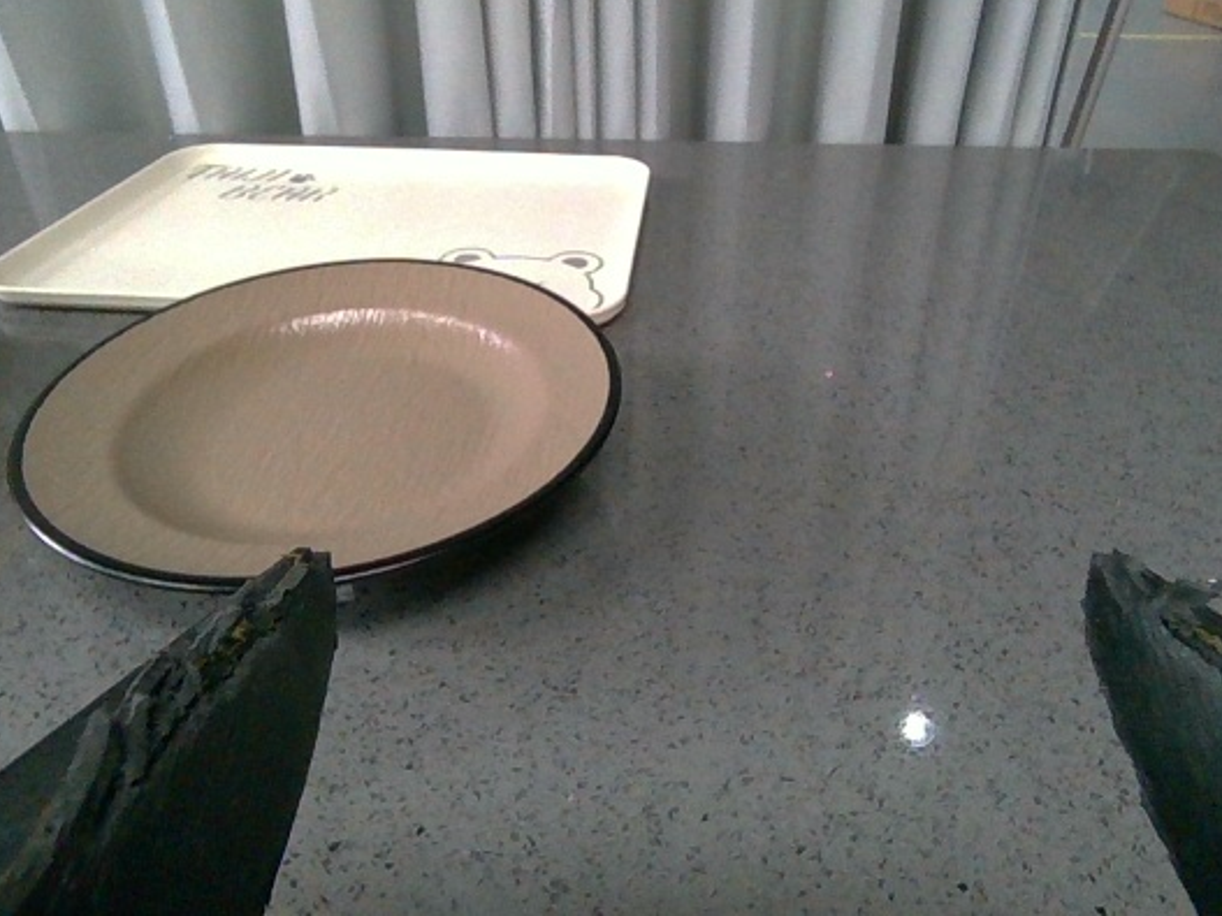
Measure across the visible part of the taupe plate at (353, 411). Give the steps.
True size ≈ 21.3 cm
Edge pixels: (12, 446), (618, 400)
Size in pixels = √((618 − 12)² + (446 − 400)²) = 608 px
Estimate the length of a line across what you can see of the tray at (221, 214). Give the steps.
True size ≈ 37.4 cm
Edge pixels: (53, 223), (637, 238)
Size in pixels = √((637 − 53)² + (238 − 223)²) = 584 px
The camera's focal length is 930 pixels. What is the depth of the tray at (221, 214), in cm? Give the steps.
Distance = focal length × true size ÷ size in pixels = 930 × 37.4 ÷ 584 = 59.6 cm
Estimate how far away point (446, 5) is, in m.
0.736
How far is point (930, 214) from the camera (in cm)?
64.3
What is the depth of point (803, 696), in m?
0.287
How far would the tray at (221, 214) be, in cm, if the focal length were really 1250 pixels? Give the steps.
Distance = focal length × true size ÷ size in pixels = 1250 × 37.4 ÷ 584 = 80.1 cm
